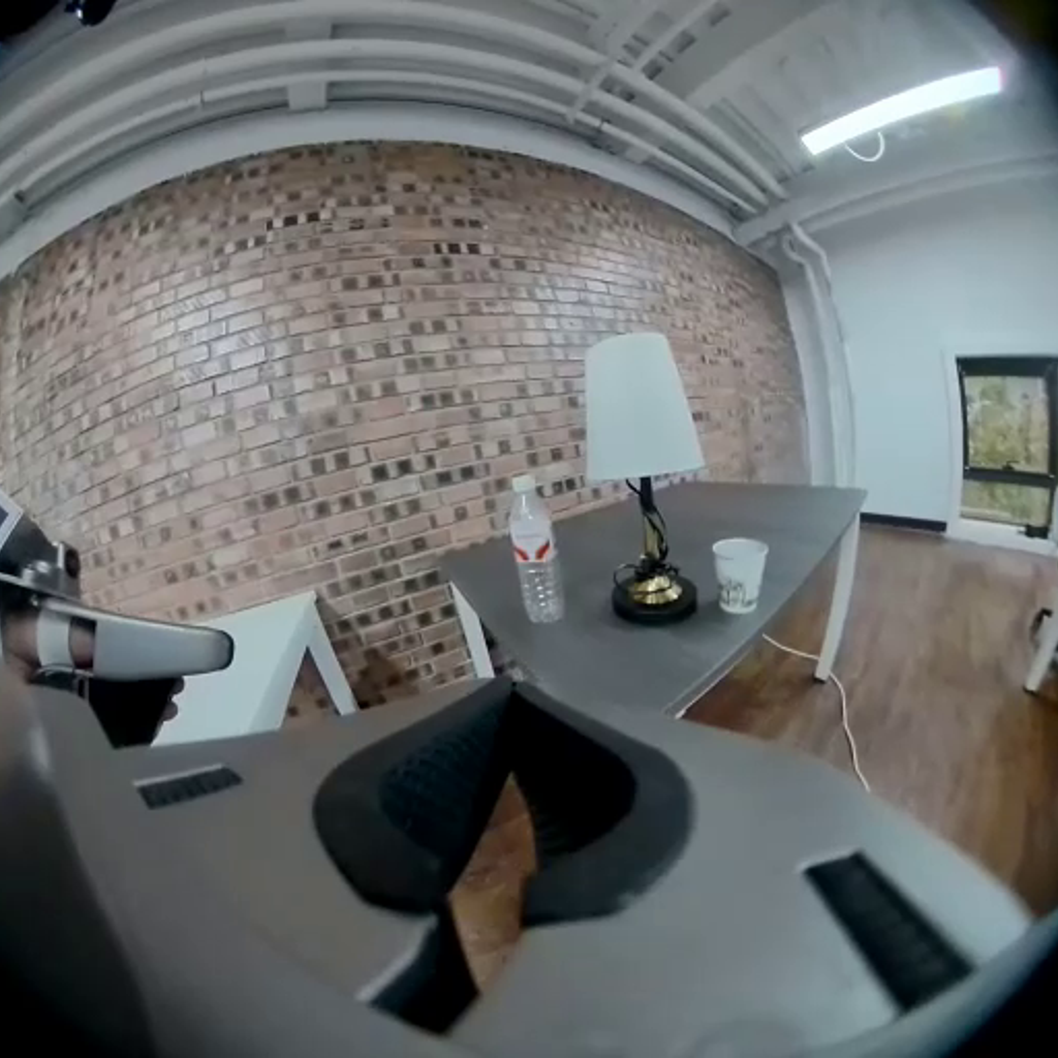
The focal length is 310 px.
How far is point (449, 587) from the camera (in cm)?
99.4
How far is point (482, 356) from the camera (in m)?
0.942
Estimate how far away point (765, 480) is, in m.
1.749
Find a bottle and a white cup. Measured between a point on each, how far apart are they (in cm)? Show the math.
Bottle: at (532, 527), depth ≈ 43.6 cm
White cup: at (738, 561), depth ≈ 34.9 cm
Difference across the image ≈ 27.0 cm
Depth difference = 43.6 − 34.9 = 8.7 cm
Straight-line distance = √(difference across the image² + depth difference²) = √(27.0² + 8.7²) = 28.4 cm
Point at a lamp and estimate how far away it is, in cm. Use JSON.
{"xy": [637, 414], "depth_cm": 33.8}
